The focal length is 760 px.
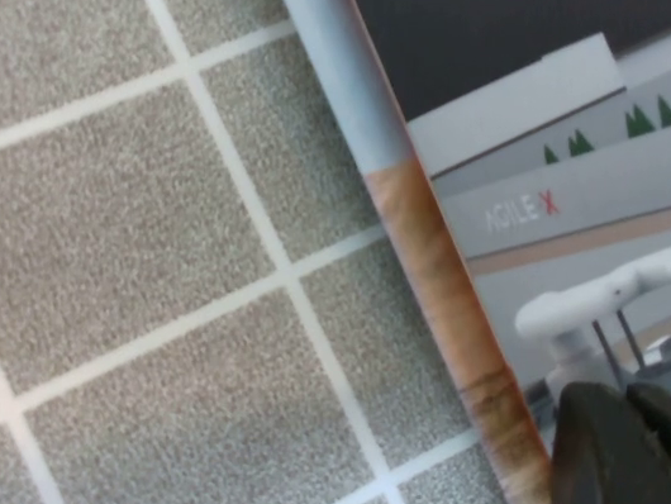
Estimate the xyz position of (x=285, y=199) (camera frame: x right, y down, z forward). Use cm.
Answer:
(-0.9, -0.9, 13.1)

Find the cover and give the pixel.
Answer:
(576, 177)

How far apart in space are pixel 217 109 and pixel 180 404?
0.050m

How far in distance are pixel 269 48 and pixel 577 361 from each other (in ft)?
0.244

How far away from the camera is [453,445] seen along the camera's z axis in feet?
0.437

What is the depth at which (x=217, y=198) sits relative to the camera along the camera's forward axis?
12.8 centimetres

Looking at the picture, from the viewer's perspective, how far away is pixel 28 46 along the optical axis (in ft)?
0.404

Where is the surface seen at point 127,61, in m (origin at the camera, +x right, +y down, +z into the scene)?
(-0.035, -0.032, 0.127)

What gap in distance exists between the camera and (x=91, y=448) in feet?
0.392

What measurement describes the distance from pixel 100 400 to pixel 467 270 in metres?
0.063

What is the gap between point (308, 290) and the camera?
0.130 meters

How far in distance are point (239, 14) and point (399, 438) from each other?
0.078 meters

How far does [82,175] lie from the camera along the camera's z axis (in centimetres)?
12.3

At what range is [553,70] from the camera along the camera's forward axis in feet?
0.416

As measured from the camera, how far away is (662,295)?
0.126 m
